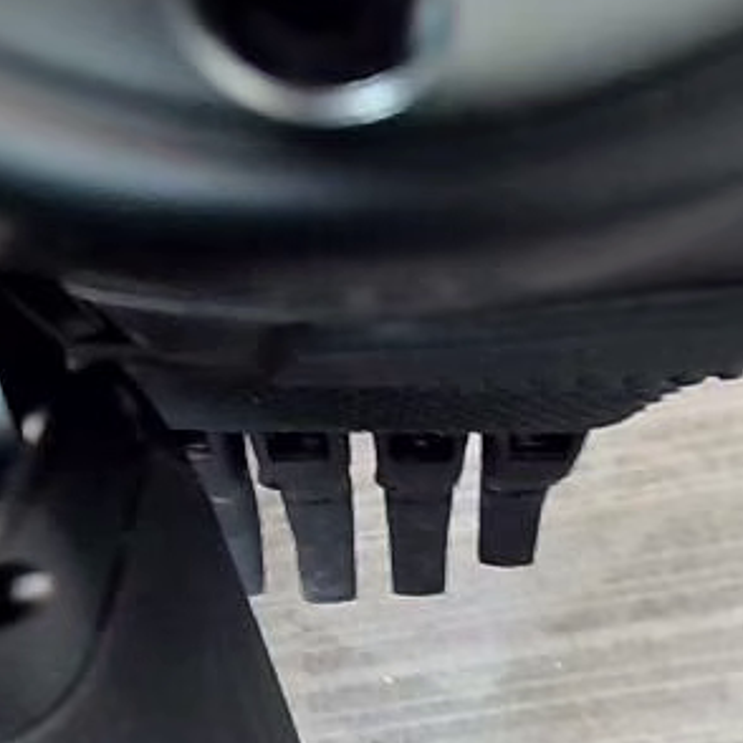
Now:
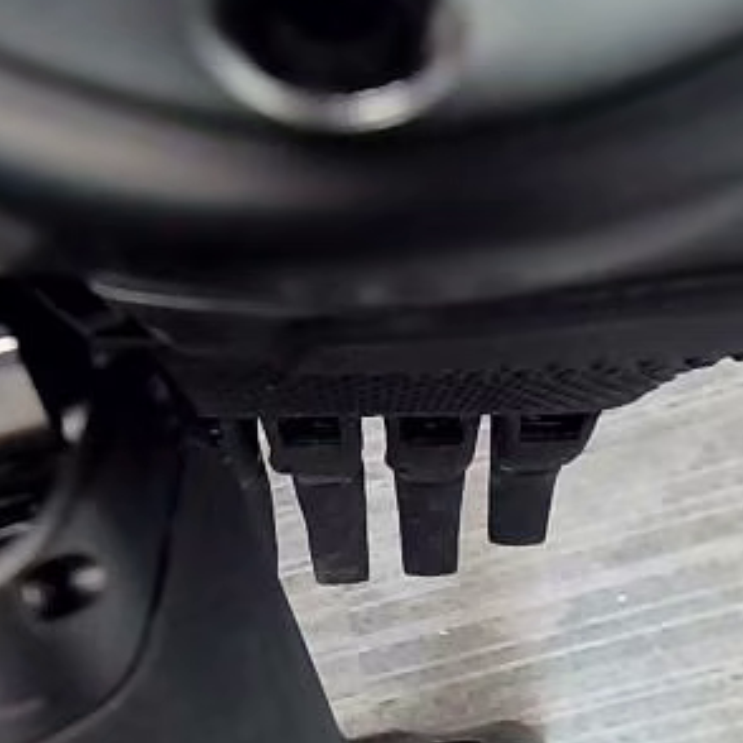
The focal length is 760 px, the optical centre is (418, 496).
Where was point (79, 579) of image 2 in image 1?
moved
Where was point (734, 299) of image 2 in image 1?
on the gripper
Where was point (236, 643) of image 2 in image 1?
on the gripper
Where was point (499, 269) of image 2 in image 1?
on the gripper
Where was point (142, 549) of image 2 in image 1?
on the gripper
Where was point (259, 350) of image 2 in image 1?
on the gripper
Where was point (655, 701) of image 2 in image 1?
out of view
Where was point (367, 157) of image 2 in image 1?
on the gripper
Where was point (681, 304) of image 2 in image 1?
on the gripper
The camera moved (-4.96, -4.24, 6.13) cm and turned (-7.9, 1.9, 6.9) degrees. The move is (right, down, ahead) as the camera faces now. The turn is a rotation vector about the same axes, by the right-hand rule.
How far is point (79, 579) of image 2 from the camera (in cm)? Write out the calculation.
In image 1: it moved, so can't triangulate
Depth ≈ 5.7 cm
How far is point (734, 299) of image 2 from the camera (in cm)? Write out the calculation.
In image 1: it moves with the camera, so can't triangulate
Depth ≈ 6.7 cm
